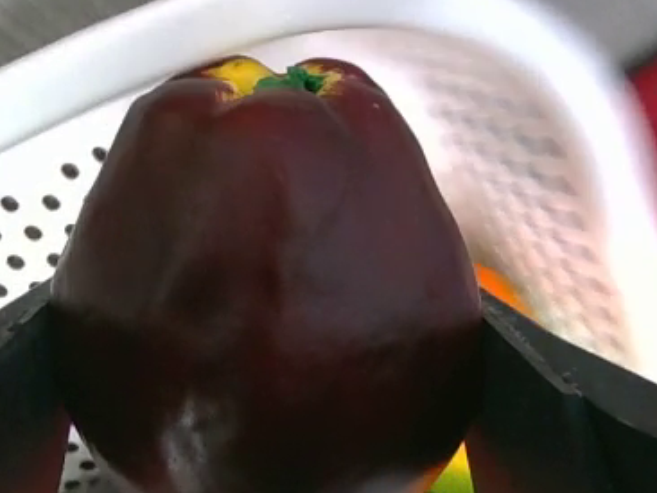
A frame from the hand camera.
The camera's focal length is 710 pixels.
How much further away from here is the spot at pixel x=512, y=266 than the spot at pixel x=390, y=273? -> Approximately 133 millimeters.
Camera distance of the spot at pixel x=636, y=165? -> I'd estimate 147 millimeters.
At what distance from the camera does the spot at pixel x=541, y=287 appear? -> The depth is 224 millimeters.
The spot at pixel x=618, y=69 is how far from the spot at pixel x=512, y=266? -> About 74 millimeters apart.
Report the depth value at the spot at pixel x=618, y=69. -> Looks like 235 millimeters.
